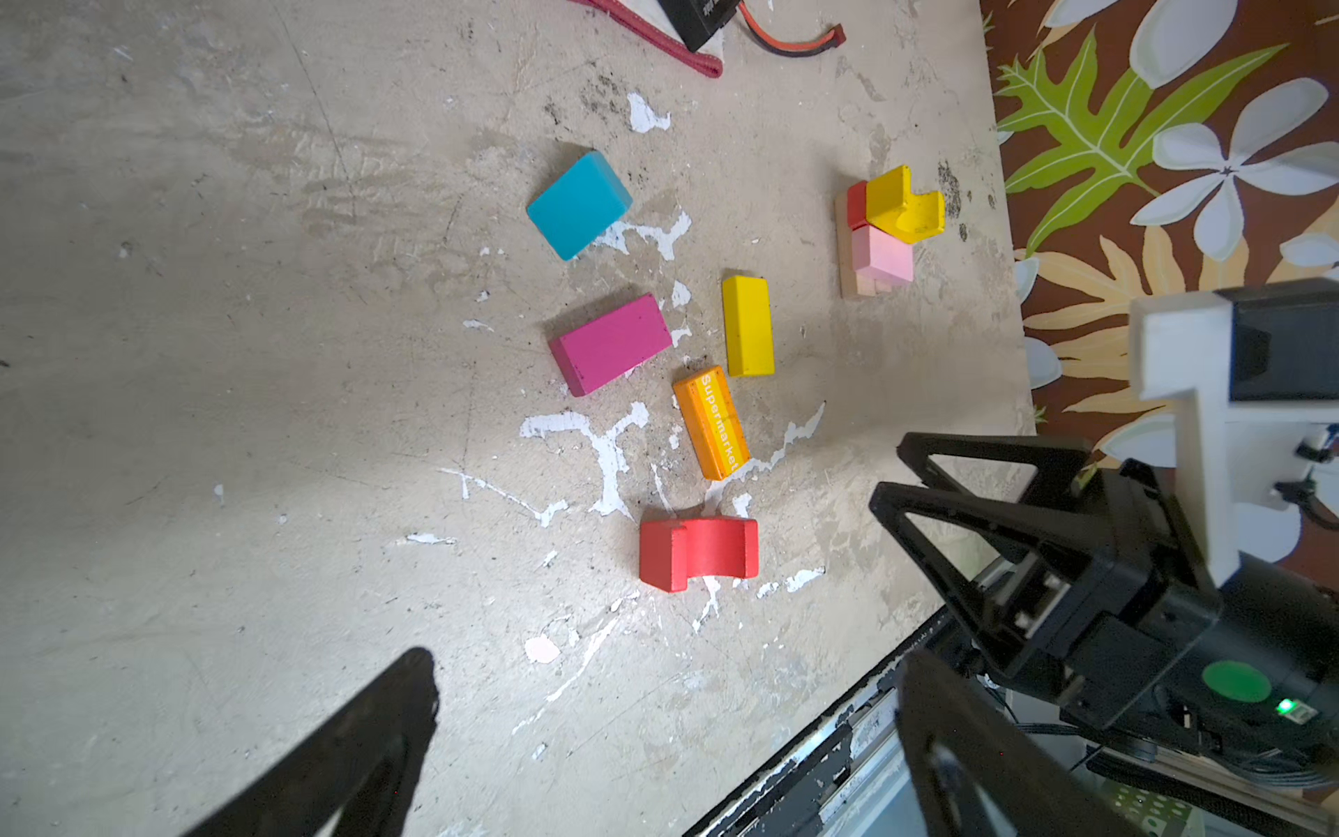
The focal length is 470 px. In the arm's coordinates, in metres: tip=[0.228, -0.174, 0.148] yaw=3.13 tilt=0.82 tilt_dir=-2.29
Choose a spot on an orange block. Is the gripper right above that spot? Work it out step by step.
Orange block: pixel (704, 393)
Going straight down, the gripper lands at: (482, 571)
Offset right in the image ~ 0.114 m
Offset up in the image ~ 0.082 m
Image right, in the arm's axes = (cos(yaw), sin(yaw)) = (cos(3.13), sin(3.13)) = (-1.000, 0.012)
Image up, in the arm's axes = (-sin(yaw), cos(yaw)) = (-0.012, -1.000)
Move = offset right * image right + offset up * image up = 0.114 * (-1.000, 0.012) + 0.082 * (-0.012, -1.000) = (-0.115, -0.081) m
Target = tip + move = (0.228, -0.174) + (-0.115, -0.081) = (0.113, -0.255) m
Length of the move = sqrt((-0.115)**2 + (-0.081)**2) = 0.141 m
Lined up (within 0.02 m)? 0.141 >= 0.02, so no
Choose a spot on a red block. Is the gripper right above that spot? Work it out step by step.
Red block: pixel (708, 545)
Going straight down, the gripper lands at: (482, 571)
Offset right in the image ~ 0.117 m
Offset up in the image ~ 0.003 m
Image right, in the arm's axes = (cos(yaw), sin(yaw)) = (cos(3.13), sin(3.13)) = (-1.000, 0.012)
Image up, in the arm's axes = (-sin(yaw), cos(yaw)) = (-0.012, -1.000)
Move = offset right * image right + offset up * image up = 0.117 * (-1.000, 0.012) + 0.003 * (-0.012, -1.000) = (-0.117, -0.002) m
Target = tip + move = (0.228, -0.174) + (-0.117, -0.002) = (0.111, -0.176) m
Length of the move = sqrt((-0.117)**2 + (-0.002)**2) = 0.117 m
Lined up (within 0.02 m)? 0.117 >= 0.02, so no
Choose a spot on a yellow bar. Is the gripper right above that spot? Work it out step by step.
Yellow bar: pixel (750, 356)
Going straight down, the gripper lands at: (482, 571)
Offset right in the image ~ 0.151 m
Offset up in the image ~ 0.108 m
Image right, in the arm's axes = (cos(yaw), sin(yaw)) = (cos(3.13), sin(3.13)) = (-1.000, 0.012)
Image up, in the arm's axes = (-sin(yaw), cos(yaw)) = (-0.012, -1.000)
Move = offset right * image right + offset up * image up = 0.151 * (-1.000, 0.012) + 0.108 * (-0.012, -1.000) = (-0.152, -0.106) m
Target = tip + move = (0.228, -0.174) + (-0.152, -0.106) = (0.076, -0.280) m
Length of the move = sqrt((-0.152)**2 + (-0.106)**2) = 0.185 m
Lined up (within 0.02 m)? 0.185 >= 0.02, so no
